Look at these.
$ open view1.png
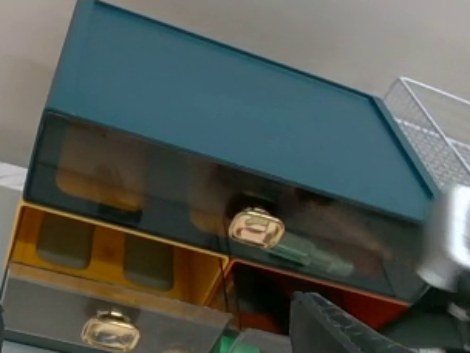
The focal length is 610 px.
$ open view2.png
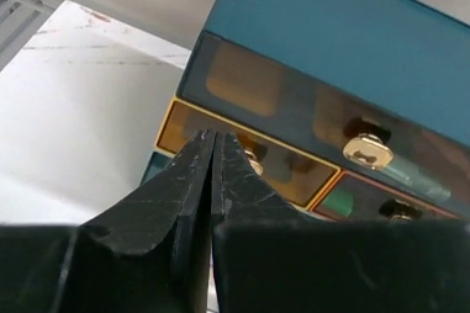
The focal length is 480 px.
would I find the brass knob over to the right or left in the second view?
right

